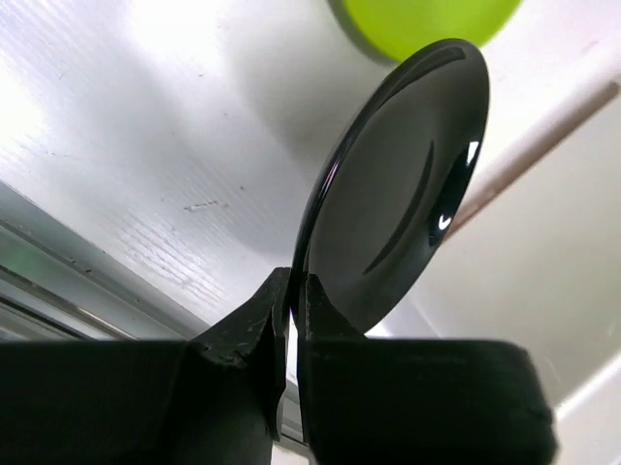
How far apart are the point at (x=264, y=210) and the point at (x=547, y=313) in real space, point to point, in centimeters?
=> about 19.2 centimeters
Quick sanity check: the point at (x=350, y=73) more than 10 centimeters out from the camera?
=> yes
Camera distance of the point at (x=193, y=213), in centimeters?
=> about 24.1 centimeters
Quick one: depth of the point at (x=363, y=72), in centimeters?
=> about 23.8 centimeters
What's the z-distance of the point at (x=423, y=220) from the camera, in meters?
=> about 0.212 meters
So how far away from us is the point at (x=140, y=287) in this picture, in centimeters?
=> about 25.6 centimeters
